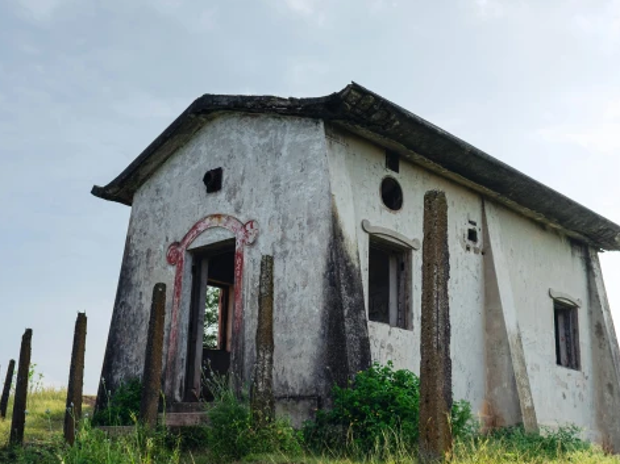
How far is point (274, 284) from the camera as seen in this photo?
10.5 meters

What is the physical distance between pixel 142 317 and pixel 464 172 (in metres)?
5.62

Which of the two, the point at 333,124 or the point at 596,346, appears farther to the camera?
the point at 596,346

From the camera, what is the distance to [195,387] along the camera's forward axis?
37.8 ft

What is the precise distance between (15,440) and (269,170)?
5.03 meters

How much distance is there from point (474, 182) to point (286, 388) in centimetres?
490

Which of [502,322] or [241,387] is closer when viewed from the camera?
[241,387]

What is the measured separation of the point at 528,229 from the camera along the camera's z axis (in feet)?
46.6

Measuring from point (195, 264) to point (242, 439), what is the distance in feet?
14.1

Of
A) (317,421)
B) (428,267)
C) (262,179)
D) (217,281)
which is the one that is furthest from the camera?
(217,281)

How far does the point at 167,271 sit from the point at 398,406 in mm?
4732

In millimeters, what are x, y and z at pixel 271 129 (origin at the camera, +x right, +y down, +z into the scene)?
(-558, -1495, 11342)

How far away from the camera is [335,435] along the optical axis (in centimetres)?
913

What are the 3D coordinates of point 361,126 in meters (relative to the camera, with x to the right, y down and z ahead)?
(0.71, -1.46, 10.83)

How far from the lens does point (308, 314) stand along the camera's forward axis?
10058mm

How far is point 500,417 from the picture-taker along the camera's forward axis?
12053 mm

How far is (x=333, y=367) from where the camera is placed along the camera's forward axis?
9.65 meters

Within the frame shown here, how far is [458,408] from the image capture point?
10209 mm

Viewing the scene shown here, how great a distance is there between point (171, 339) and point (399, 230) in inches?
148

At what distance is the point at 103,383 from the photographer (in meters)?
12.5

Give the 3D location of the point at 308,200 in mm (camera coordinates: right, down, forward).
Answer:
(-19, -427, 10536)

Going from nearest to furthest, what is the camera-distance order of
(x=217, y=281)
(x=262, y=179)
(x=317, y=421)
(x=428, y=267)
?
1. (x=428, y=267)
2. (x=317, y=421)
3. (x=262, y=179)
4. (x=217, y=281)

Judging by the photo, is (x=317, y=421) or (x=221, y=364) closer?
(x=317, y=421)
